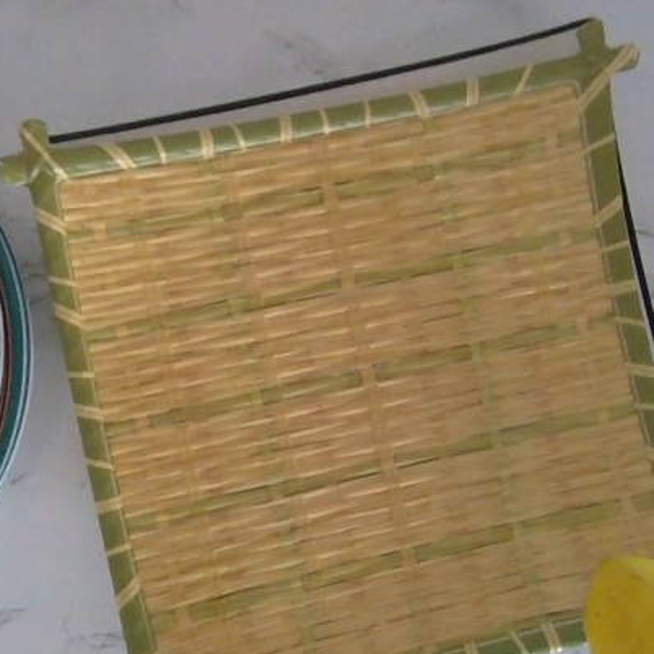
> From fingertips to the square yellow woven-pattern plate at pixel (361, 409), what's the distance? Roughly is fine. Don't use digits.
fifteen centimetres
